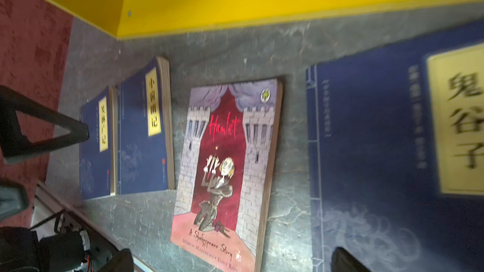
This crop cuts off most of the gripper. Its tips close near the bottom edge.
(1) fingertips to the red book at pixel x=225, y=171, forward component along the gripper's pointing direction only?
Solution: 14.0 centimetres
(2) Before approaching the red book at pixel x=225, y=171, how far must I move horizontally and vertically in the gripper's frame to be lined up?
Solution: left: 0.1 centimetres / down: 4.5 centimetres
